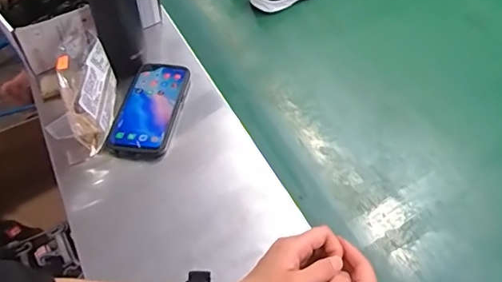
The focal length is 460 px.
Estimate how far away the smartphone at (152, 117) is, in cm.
65.2
